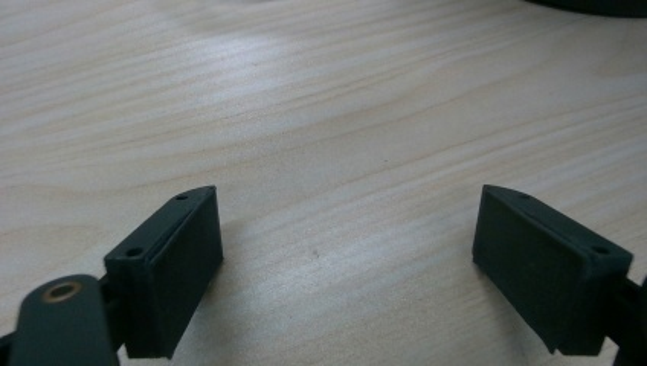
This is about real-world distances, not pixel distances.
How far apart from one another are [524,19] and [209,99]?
0.155 meters

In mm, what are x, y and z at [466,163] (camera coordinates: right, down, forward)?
(52, -7, 120)

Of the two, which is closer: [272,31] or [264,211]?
[264,211]

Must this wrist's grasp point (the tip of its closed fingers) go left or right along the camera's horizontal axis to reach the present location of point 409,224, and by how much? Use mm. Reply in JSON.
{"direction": "right", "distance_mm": 19}

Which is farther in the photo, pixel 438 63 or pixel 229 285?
pixel 438 63

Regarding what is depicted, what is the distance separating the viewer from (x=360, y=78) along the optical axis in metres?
0.141

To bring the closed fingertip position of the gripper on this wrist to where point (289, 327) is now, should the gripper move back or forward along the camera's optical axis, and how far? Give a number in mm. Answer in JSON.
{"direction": "back", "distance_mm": 20}

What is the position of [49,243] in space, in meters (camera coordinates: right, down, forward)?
(-0.087, 0.019, 0.104)

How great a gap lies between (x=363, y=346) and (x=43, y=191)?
118mm

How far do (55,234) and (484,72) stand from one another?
17.3cm

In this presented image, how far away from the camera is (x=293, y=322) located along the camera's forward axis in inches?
3.69

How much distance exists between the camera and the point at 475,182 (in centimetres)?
11.7

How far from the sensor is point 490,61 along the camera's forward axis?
5.78 inches

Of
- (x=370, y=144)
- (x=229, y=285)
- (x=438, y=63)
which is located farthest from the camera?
(x=438, y=63)

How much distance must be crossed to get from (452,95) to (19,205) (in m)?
0.164

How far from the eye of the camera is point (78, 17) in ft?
0.521

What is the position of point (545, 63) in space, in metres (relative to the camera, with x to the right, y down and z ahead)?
(0.099, -0.054, 0.147)

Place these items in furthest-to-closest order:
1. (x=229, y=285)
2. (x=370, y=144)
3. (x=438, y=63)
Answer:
(x=438, y=63)
(x=370, y=144)
(x=229, y=285)

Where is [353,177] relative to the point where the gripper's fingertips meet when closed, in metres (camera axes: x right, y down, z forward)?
(0.001, -0.009, 0.003)

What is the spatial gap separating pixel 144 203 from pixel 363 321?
0.265ft

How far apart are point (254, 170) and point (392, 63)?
0.078m

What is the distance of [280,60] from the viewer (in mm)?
145

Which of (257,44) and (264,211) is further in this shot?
(257,44)

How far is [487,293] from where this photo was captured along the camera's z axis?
0.098m

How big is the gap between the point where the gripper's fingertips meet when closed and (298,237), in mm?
22

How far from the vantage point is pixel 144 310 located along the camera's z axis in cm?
6.1

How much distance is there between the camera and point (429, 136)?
0.126 metres
